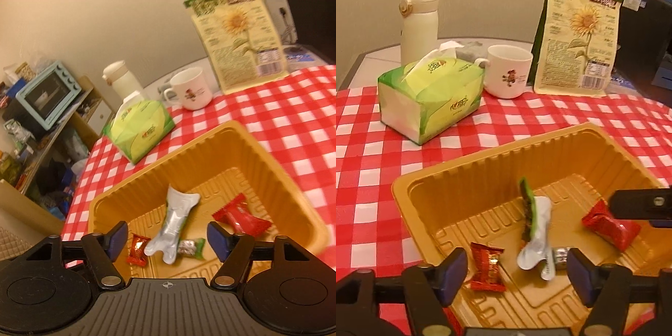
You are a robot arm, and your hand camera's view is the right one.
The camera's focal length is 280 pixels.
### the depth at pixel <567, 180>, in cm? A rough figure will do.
37

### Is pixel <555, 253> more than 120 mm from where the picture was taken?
yep

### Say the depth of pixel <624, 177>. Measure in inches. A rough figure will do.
13

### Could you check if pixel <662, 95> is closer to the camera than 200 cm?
nope

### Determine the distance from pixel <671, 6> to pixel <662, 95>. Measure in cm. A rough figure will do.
260

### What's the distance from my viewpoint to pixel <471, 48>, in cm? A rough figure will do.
58

